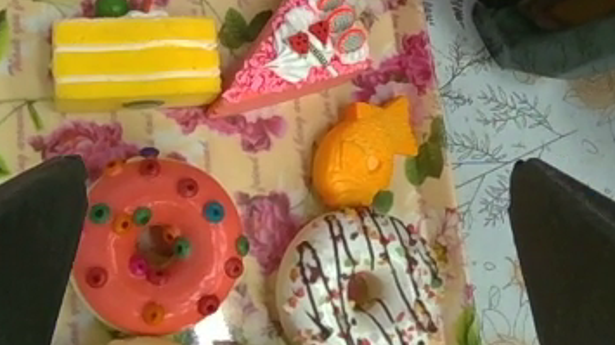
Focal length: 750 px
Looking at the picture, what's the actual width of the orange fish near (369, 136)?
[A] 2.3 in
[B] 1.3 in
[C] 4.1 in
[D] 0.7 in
B
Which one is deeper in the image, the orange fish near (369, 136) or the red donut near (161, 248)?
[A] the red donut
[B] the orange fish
B
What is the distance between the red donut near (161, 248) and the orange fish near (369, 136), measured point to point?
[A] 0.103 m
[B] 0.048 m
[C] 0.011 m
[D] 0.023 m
A
